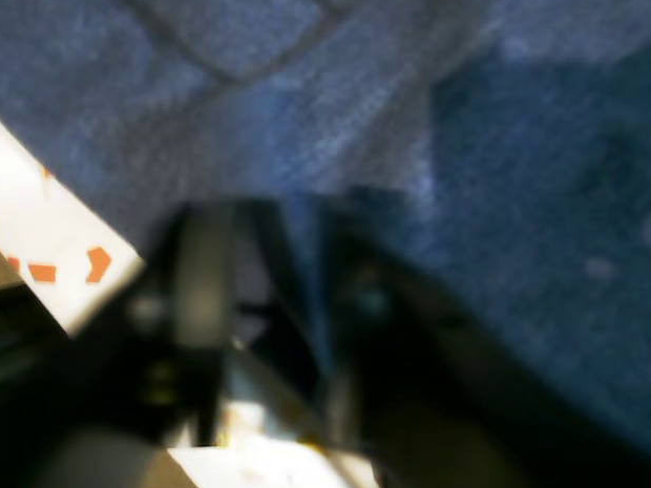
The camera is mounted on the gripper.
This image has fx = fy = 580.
Looking at this photo, what's the depth of point (89, 240)? Use a full sentence.
=> The depth of point (89, 240) is 17.0cm.
How far away does point (377, 73) sit from the point where this was shot? Use a full sentence.
=> Point (377, 73) sits 13.0cm from the camera.
Point (245, 34) is how far from the camera? Use a full sentence.
=> The distance from the camera to point (245, 34) comes out to 13.3cm.
Checking: how far is point (491, 188) from my camera right now? Use a full sentence.
=> The z-distance from the camera to point (491, 188) is 12.7cm.
Please tell me the depth of point (434, 62) as seen from the camera. Use a full sentence.
=> Judging by eye, point (434, 62) is 12.8cm from the camera.
